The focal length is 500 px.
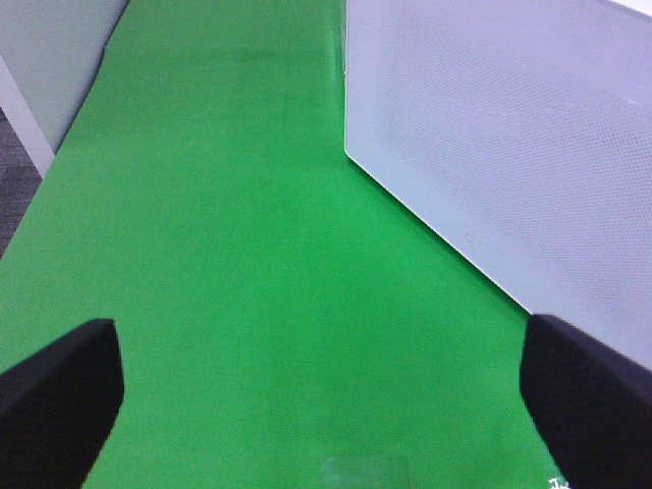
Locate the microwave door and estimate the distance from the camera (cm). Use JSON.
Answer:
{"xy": [509, 144], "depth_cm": 34.2}

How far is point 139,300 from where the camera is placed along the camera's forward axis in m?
0.428

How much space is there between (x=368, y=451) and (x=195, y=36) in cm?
62.9

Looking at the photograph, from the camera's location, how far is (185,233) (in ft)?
1.569

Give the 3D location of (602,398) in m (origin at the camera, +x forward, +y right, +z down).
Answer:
(0.092, 0.050, 0.032)

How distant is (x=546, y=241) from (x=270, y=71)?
1.452ft

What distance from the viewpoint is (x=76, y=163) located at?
55.9cm

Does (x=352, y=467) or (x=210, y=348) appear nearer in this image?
(x=352, y=467)

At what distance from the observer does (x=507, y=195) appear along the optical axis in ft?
1.193

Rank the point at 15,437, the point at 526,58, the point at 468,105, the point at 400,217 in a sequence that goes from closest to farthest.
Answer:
the point at 15,437, the point at 526,58, the point at 468,105, the point at 400,217

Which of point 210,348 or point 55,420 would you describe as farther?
point 210,348

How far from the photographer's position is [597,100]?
0.276 m

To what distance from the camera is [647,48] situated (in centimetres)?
24.1

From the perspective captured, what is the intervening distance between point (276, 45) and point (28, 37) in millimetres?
307

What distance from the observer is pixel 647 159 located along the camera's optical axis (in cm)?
26.6

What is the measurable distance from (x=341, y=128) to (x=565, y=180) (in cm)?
30.3

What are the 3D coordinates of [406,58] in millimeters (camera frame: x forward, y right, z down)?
(393, 64, -127)

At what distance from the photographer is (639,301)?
1.011 ft
